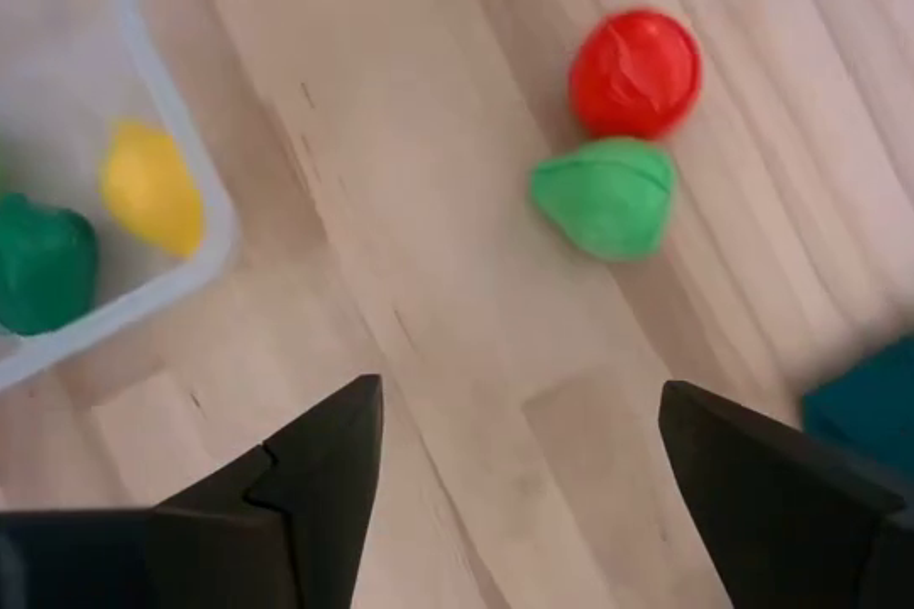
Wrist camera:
Does the red ball near column 633, row 73 lie on the left-hand or right-hand side of the gripper?
right

In the wrist cam view, is the red ball near column 633, row 73 up or down from where the gripper points, and by how much in m?
0.067m up

Checking: how far is the red ball near column 633, row 73 from my camera right now in m?
about 0.221m

